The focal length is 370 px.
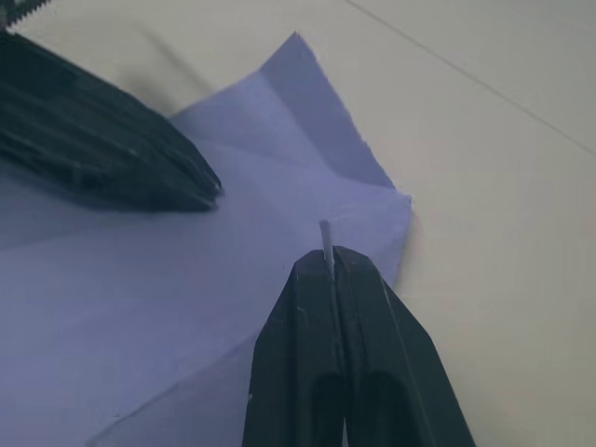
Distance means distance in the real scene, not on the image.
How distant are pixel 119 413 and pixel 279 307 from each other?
4.1cm

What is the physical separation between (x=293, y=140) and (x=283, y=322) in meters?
0.090

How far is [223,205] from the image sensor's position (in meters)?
0.125

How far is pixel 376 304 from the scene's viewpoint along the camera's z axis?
2.64 inches

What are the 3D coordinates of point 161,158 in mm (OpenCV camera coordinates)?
(-41, -18, 109)

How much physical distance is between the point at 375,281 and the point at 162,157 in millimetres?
73

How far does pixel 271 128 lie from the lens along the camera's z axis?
0.145m

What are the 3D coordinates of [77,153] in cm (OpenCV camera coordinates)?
(-6.0, -1.8, 9.8)

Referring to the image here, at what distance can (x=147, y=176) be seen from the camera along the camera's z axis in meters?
0.106

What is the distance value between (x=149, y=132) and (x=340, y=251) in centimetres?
6.7

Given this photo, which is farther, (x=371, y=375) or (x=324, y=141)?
(x=324, y=141)

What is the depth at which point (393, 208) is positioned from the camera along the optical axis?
12.8 centimetres

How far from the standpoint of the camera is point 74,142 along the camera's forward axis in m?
0.098

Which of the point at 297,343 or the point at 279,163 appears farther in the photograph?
the point at 279,163

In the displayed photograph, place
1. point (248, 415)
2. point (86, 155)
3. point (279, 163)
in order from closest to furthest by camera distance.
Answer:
point (248, 415)
point (86, 155)
point (279, 163)

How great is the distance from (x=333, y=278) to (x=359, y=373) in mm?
22

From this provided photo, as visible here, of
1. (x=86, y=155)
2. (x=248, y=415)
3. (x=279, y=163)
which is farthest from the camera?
(x=279, y=163)

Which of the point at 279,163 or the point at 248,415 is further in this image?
the point at 279,163

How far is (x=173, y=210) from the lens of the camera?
12.2 centimetres

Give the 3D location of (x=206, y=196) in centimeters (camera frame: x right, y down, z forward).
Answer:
(-3.1, -0.8, 12.1)

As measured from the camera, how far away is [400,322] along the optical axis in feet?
0.218

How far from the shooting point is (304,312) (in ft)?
0.217
